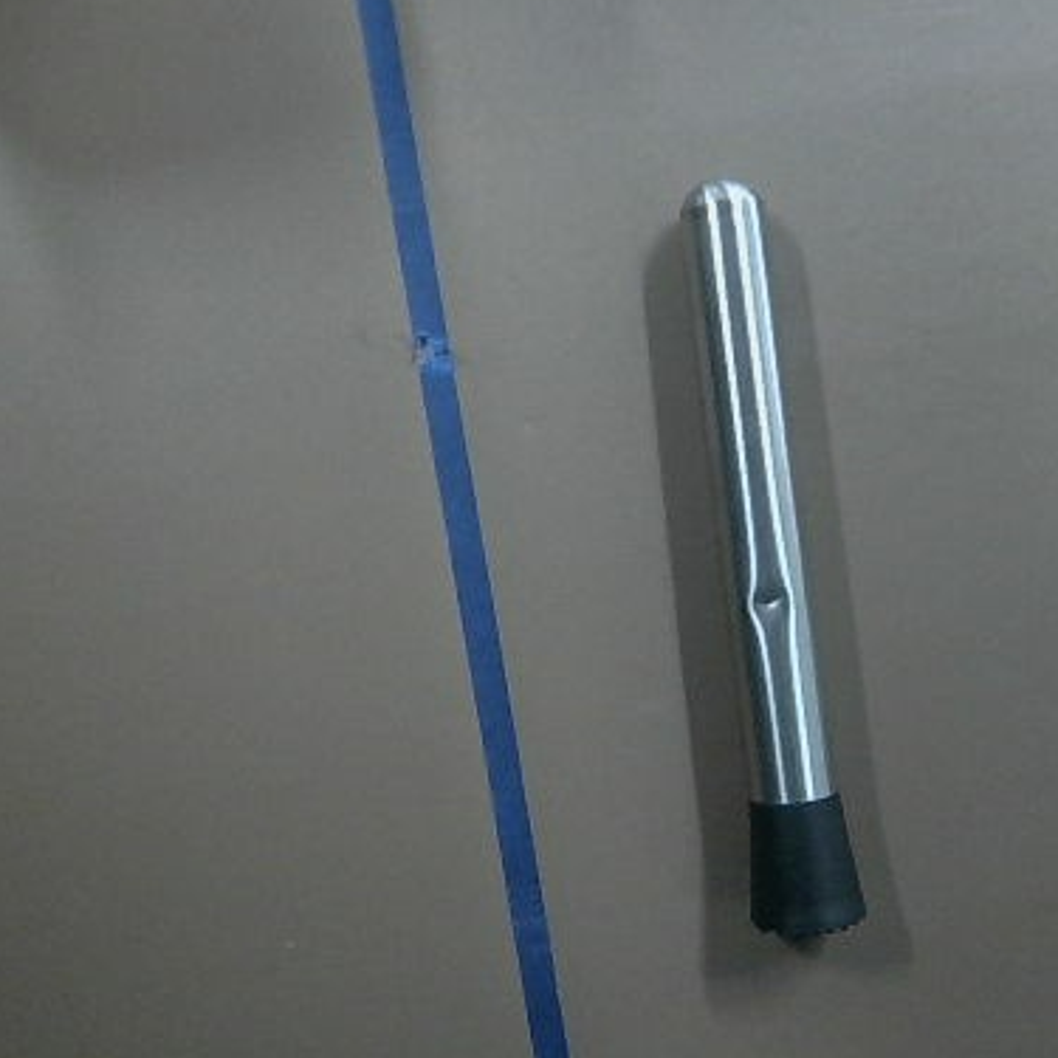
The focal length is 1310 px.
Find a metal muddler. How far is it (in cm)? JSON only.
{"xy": [763, 562], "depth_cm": 36.1}
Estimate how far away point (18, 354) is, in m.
0.367
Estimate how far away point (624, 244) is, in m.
0.379
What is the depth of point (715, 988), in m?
0.378
